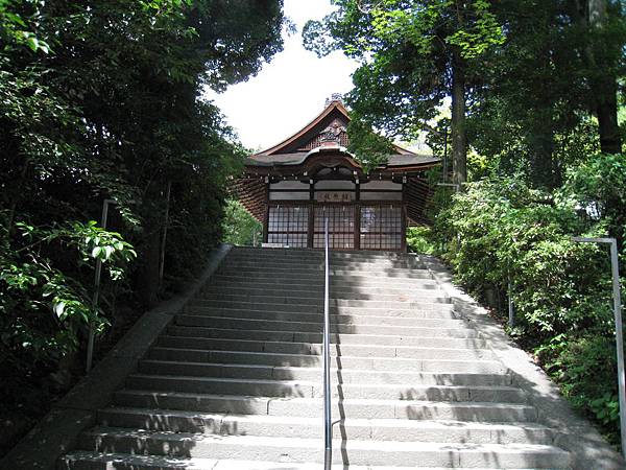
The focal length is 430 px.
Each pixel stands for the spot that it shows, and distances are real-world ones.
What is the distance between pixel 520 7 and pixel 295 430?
23.8 feet

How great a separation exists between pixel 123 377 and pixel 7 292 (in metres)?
2.11

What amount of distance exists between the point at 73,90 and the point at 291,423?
3352mm

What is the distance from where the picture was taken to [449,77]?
875 cm

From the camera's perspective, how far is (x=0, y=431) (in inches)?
139

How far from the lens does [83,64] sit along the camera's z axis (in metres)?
3.39

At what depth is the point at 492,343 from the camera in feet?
17.3

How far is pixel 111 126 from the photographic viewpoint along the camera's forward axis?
14.2ft

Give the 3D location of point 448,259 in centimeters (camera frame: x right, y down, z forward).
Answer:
(246, 45, 779)

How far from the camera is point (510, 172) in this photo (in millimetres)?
7523

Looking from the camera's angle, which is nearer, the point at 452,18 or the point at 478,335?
the point at 478,335

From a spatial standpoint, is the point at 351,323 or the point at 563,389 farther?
the point at 351,323

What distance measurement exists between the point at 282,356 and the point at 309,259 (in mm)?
3756

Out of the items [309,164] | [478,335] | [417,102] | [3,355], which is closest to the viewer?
[3,355]

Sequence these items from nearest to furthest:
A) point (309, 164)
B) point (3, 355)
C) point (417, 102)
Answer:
1. point (3, 355)
2. point (417, 102)
3. point (309, 164)

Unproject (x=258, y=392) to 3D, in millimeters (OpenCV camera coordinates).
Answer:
(-555, 1592, 4340)

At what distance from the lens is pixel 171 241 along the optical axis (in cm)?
648

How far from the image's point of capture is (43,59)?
10.5ft

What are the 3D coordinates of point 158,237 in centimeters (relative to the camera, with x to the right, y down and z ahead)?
(-212, 4, 586)

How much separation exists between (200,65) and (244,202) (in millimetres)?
10797

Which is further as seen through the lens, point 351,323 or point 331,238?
point 331,238

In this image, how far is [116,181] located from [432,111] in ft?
23.5

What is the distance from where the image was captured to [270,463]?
3.48m
